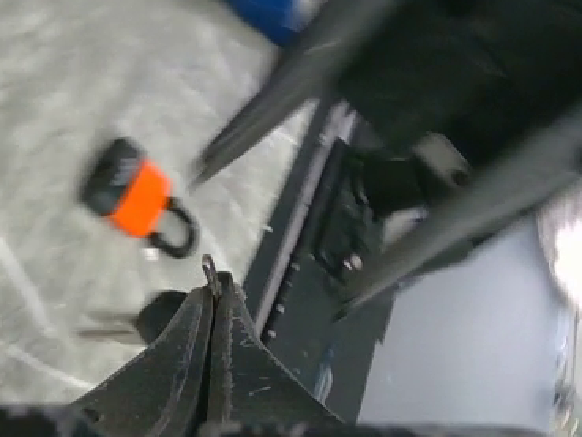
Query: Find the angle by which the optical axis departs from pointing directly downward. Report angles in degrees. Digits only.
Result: 50
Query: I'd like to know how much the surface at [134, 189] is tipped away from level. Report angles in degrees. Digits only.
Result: 10
